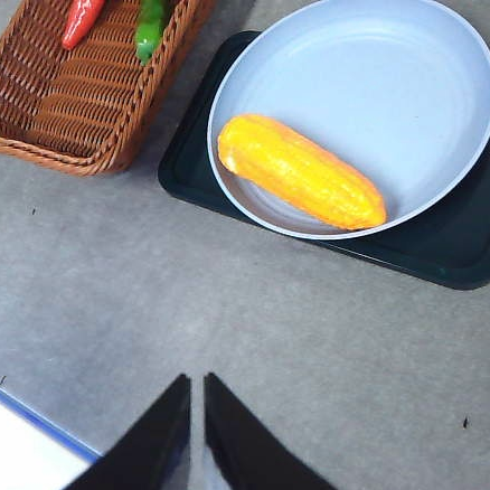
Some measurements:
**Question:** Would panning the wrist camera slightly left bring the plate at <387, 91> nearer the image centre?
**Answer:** no

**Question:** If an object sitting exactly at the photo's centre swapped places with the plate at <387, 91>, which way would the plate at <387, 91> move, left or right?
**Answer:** left

